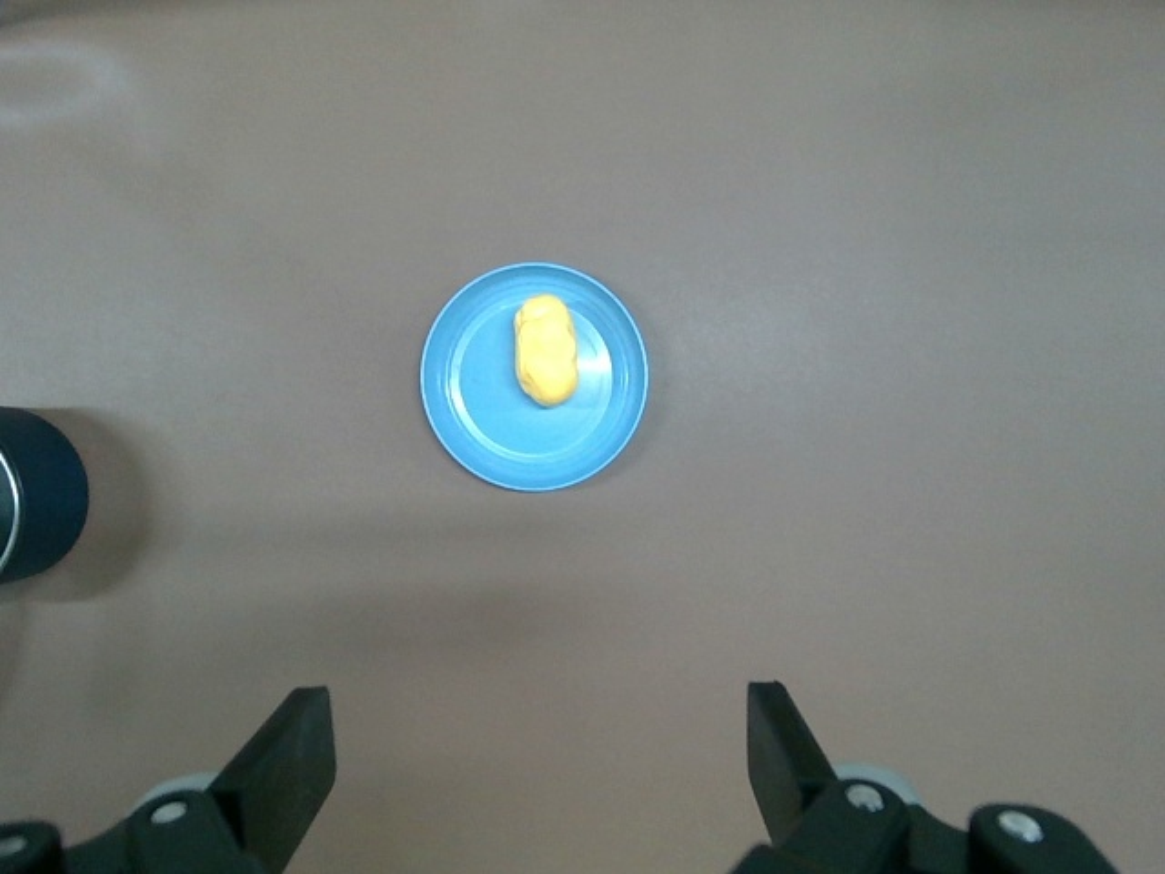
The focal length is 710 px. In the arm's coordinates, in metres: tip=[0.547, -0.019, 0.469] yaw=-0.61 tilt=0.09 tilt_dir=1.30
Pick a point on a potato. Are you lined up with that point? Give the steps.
Potato: pixel (543, 352)
Going straight down, the gripper lands at: (587, 491)
Error right in the picture ≈ -0.035 m
Error up in the picture ≈ 0.121 m
Picture right, in the arm's axes = (cos(yaw), sin(yaw)) = (cos(-0.61), sin(-0.61)) = (0.820, -0.573)
Picture up, in the arm's axes = (-sin(yaw), cos(yaw)) = (0.573, 0.820)
Move = error right × picture right + error up × picture up = -0.035 × (0.820, -0.573) + 0.121 × (0.573, 0.820) = (0.041, 0.119) m
New position = tip + move = (0.547, -0.019) + (0.041, 0.119) = (0.588, 0.100) m
Distance to move = √(0.041² + 0.119²) = 0.126 m
Lined up (within 0.02 m)? 0.126 ≥ 0.02, so no
